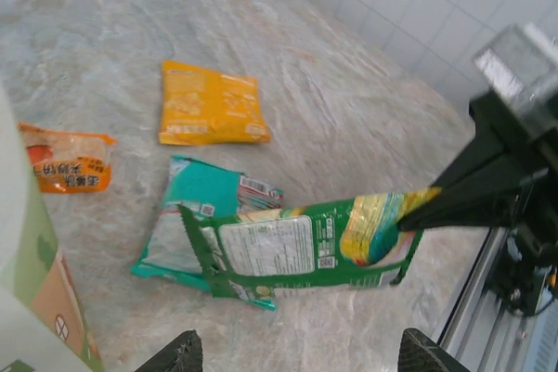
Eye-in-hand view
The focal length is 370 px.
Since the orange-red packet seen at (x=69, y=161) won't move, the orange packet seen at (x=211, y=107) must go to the left in the image to meet it.
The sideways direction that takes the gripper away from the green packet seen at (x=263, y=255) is right.
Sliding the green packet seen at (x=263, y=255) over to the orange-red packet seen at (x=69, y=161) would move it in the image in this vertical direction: up.
